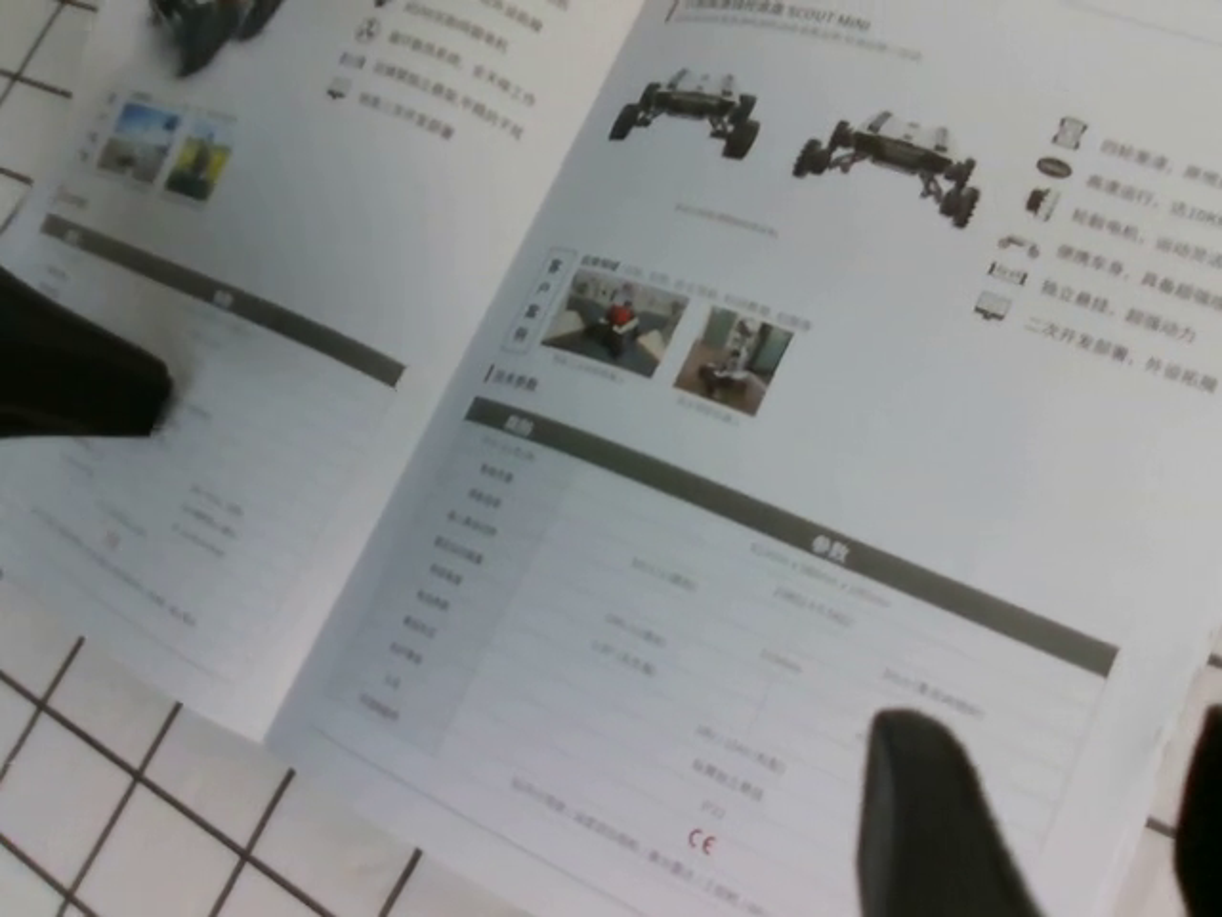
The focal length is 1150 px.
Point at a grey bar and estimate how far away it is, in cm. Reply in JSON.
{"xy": [1075, 648], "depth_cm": 27.1}
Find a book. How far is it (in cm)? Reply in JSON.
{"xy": [690, 383], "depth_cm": 31.0}
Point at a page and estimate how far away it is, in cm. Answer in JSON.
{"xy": [294, 191], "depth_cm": 36.1}
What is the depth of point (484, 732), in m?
0.295
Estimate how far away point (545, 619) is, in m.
0.300
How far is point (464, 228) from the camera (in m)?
0.349
